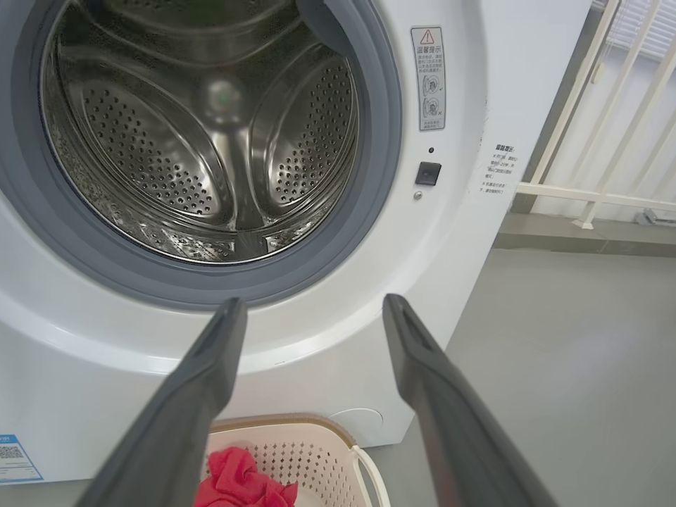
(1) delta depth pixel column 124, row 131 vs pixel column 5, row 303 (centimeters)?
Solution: Close to 28.4 centimetres.
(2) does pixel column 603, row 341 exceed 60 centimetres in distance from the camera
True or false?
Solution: True
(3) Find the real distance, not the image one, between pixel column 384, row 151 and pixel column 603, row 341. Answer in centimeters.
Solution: Somewhere around 102.9 centimetres.
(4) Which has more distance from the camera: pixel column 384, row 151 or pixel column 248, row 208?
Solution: Pixel column 248, row 208 is more distant.
